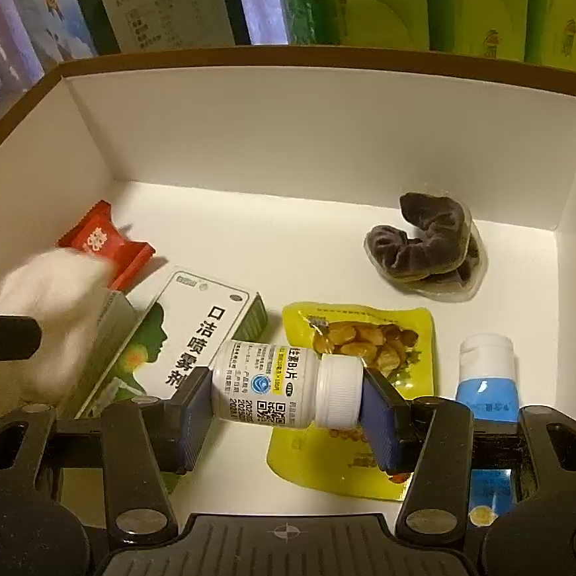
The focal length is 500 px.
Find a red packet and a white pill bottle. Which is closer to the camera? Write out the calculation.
Red packet: at (97, 237), depth: about 31.2 cm
White pill bottle: at (274, 386), depth: about 13.2 cm
Comparison: 13.2 < 31.2
Closer: white pill bottle
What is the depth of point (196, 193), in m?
0.358
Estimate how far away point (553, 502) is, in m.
0.056
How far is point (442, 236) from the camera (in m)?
0.256
